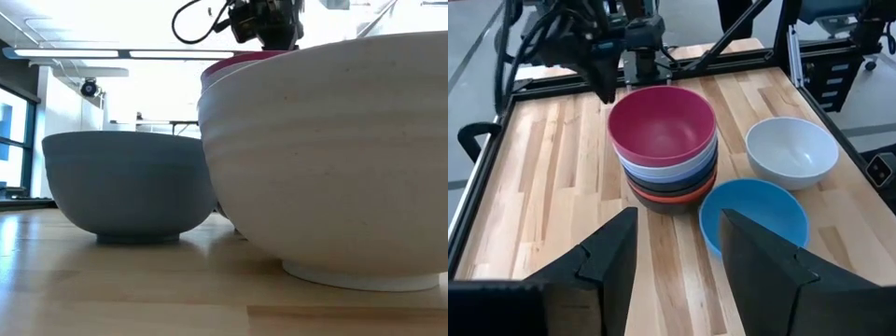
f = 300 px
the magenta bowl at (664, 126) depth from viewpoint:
18.7 inches
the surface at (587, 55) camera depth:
15.8 inches
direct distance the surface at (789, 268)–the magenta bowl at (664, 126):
16.6 inches
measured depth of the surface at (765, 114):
28.4 inches
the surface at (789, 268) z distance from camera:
2.5 inches
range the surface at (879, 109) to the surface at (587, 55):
91.6 inches
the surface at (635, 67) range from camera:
32.6 inches
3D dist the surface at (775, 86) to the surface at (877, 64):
91.9 inches
